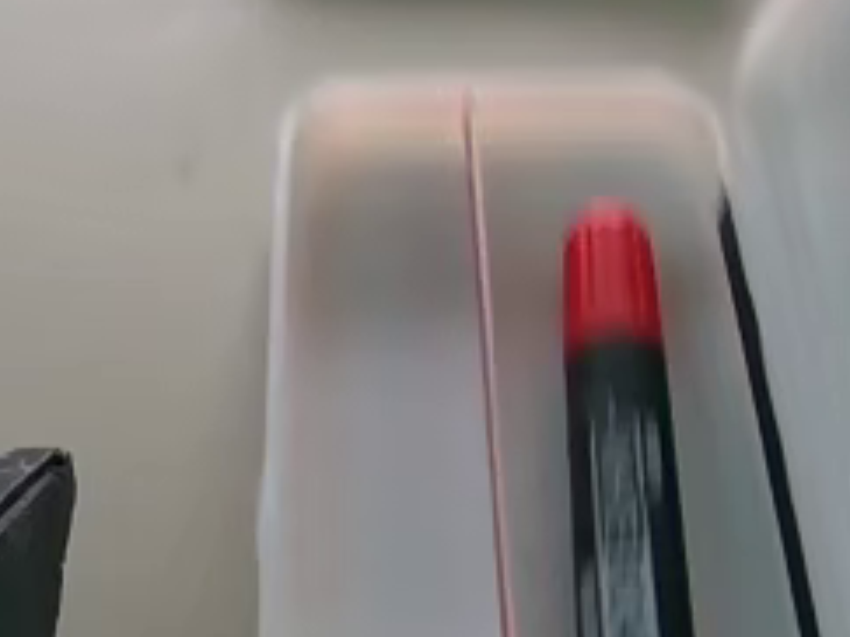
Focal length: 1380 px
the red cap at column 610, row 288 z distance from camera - 24 centimeters
